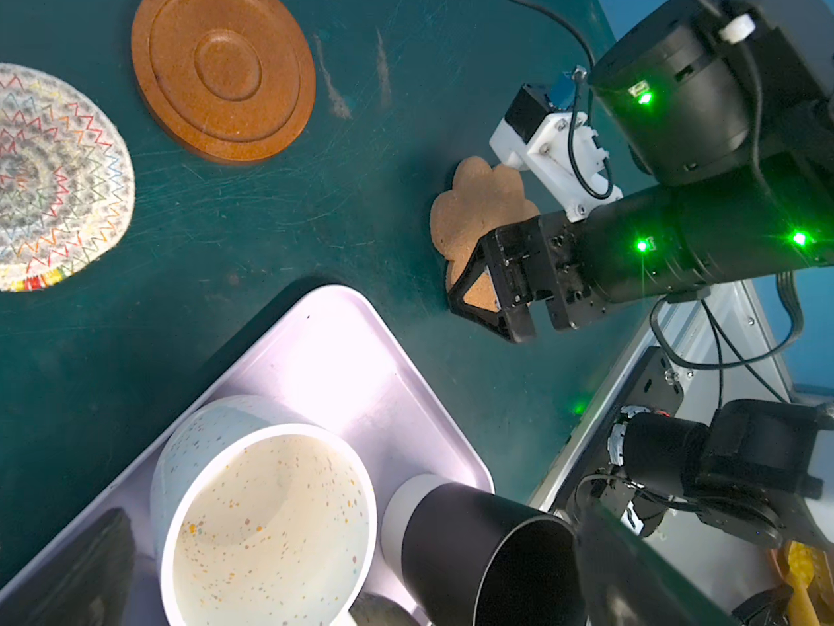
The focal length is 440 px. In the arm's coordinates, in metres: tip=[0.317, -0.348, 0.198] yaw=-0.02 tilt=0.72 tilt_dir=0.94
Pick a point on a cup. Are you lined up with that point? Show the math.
Cup: at (263, 495)
Where the gripper would land, going straight down: (238, 426)
Offset right in the picture ≈ 0.035 m
Offset up in the picture ≈ -0.055 m
Picture right, in the arm's axes = (cos(yaw), sin(yaw)) = (cos(-0.02), sin(-0.02)) = (1.000, -0.020)
Picture up, in the arm's axes = (-sin(yaw), cos(yaw)) = (0.020, 1.000)
Move = offset right * picture right + offset up * picture up = 0.035 * (1.000, -0.020) + (-0.055) * (0.020, 1.000) = (0.034, -0.056) m
Goal = tip + move = (0.317, -0.348) + (0.034, -0.056) = (0.351, -0.404) m
Length of the move = sqrt(0.034^2 + (-0.056)^2) = 0.066 m
Lined up (within 0.02 m)? 0.066 >= 0.02, so no
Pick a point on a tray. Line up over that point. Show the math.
Tray: at (329, 363)
Where the gripper would land, going straight down: (238, 426)
Offset right in the picture ≈ 0.078 m
Offset up in the picture ≈ 0.015 m
Picture right, in the arm's axes = (cos(yaw), sin(yaw)) = (cos(-0.02), sin(-0.02)) = (1.000, -0.020)
Picture up, in the arm's axes = (-sin(yaw), cos(yaw)) = (0.020, 1.000)
Move = offset right * picture right + offset up * picture up = 0.078 * (1.000, -0.020) + 0.015 * (0.020, 1.000) = (0.078, 0.013) m
Goal = tip + move = (0.317, -0.348) + (0.078, 0.013) = (0.395, -0.335) m
Length of the move = sqrt(0.078^2 + 0.013^2) = 0.079 m
Lined up before the move (within 0.02 m)? 0.079 >= 0.02, so no
